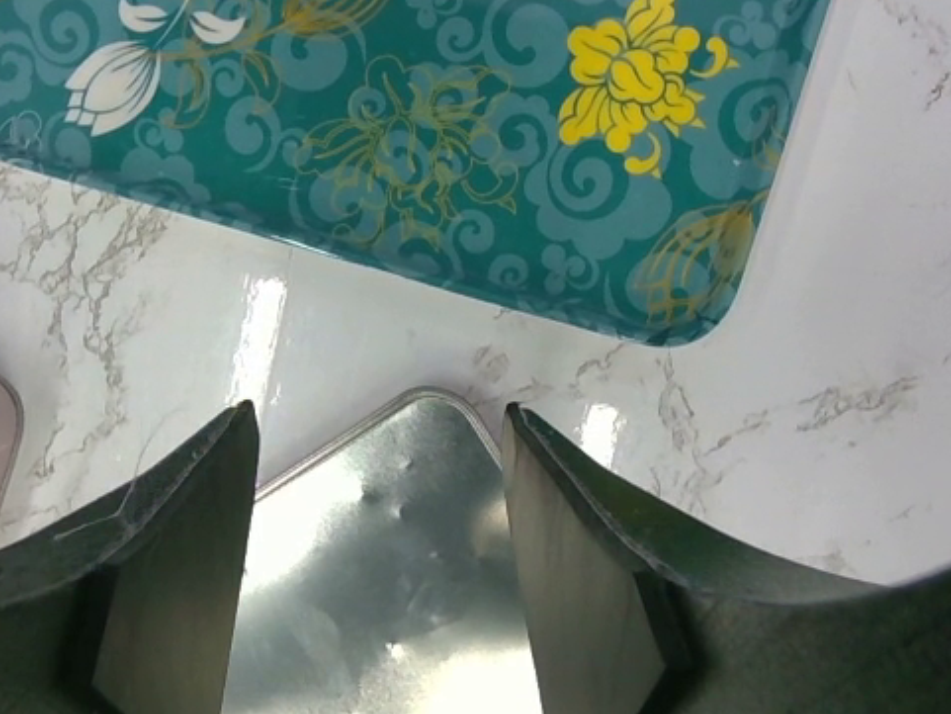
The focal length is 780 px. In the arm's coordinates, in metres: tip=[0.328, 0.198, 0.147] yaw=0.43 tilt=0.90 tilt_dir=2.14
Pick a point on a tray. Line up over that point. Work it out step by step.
Tray: pixel (532, 111)
Where the gripper would land: (440, 386)
Error right in the image ≈ 0.034 m
Error up in the image ≈ 0.096 m
Image right, in the arm's axes = (cos(yaw), sin(yaw)) = (cos(0.43), sin(0.43)) = (0.909, 0.417)
Image up, in the arm's axes = (-sin(yaw), cos(yaw)) = (-0.417, 0.909)
Move = error right · image right + error up · image up = 0.034 · (0.909, 0.417) + 0.096 · (-0.417, 0.909) = (-0.009, 0.101) m
New position = tip + move = (0.328, 0.198) + (-0.009, 0.101) = (0.319, 0.299) m
Length of the move = √((-0.009)² + 0.101²) = 0.101 m
Lined up before the move (within 0.02 m)? 0.101 ≥ 0.02, so no
